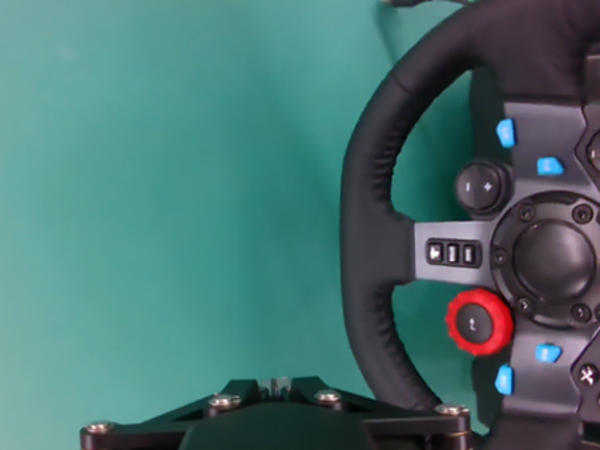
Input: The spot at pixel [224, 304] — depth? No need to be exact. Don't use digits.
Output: Forty-seven centimetres.
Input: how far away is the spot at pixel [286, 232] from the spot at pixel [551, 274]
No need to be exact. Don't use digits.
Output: Twenty-one centimetres.
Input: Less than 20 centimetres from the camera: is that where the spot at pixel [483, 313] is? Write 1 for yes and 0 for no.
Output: 0
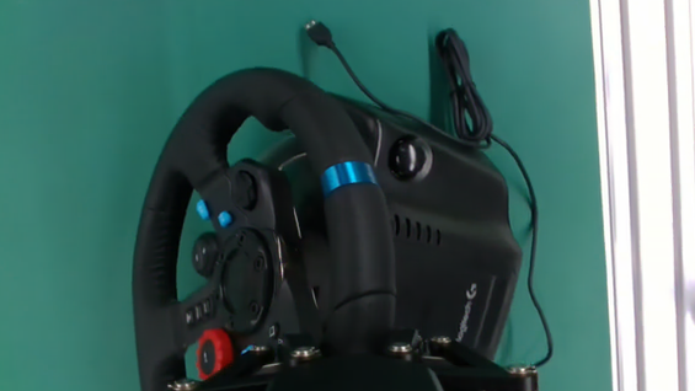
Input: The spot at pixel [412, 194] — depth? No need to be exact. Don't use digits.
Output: Thirty-eight centimetres.
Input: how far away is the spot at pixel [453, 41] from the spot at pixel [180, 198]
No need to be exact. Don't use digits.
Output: Twenty-six centimetres.
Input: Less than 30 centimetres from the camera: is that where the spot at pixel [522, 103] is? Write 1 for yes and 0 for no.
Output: 0
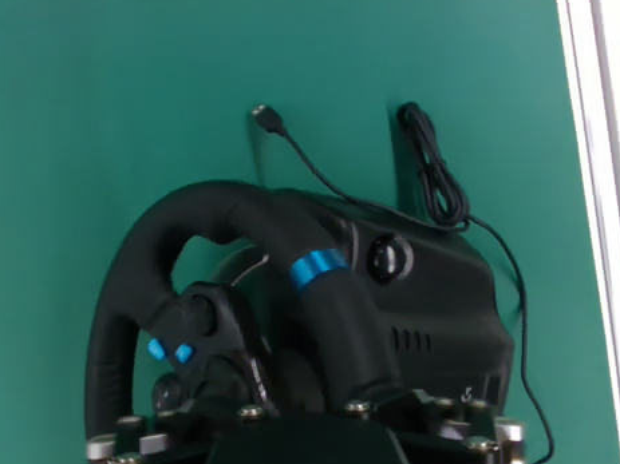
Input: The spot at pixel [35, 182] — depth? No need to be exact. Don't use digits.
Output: Fifty centimetres.
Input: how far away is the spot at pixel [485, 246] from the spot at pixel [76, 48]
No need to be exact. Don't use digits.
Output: Thirty-seven centimetres.
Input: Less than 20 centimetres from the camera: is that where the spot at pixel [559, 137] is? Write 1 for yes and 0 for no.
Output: 0
